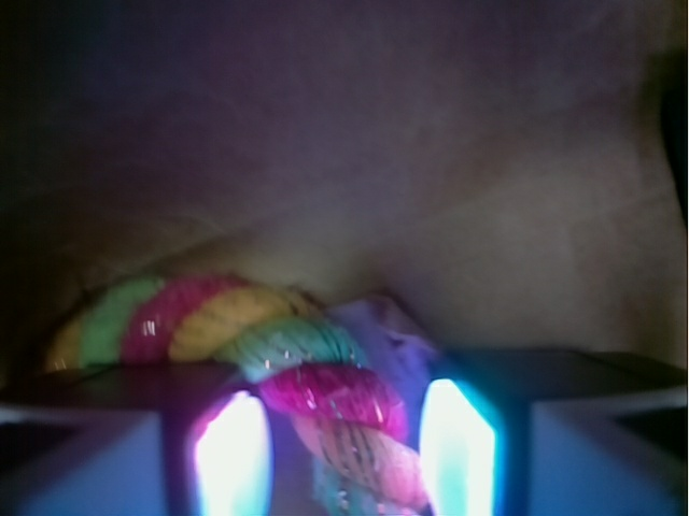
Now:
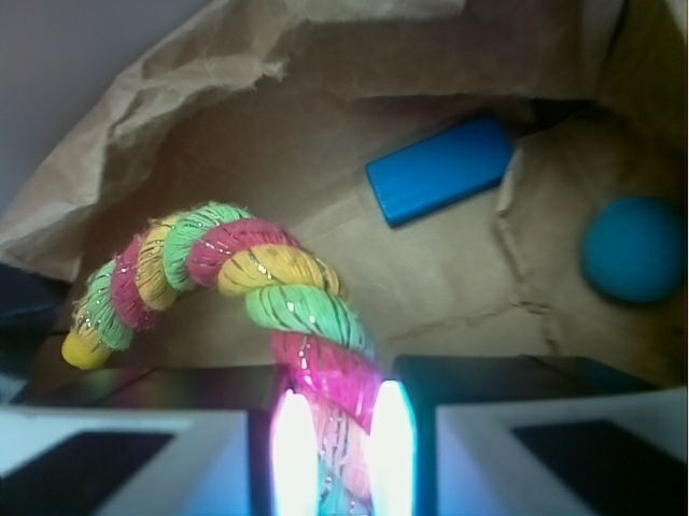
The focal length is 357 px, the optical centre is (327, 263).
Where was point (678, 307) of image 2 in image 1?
out of view
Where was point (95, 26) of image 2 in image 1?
out of view
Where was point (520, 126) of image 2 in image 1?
out of view
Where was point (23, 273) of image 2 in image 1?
out of view
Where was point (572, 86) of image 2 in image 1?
out of view
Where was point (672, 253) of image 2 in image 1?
out of view
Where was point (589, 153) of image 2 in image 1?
out of view
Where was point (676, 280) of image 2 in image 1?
out of view
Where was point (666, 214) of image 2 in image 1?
out of view
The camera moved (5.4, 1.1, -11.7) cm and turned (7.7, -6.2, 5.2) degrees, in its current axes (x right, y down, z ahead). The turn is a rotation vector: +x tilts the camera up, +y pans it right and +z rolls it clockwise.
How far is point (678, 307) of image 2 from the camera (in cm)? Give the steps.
In image 1: out of view, so can't triangulate
Depth ≈ 13.6 cm
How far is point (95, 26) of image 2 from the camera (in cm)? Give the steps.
In image 1: out of view, so can't triangulate
Depth ≈ 9.7 cm
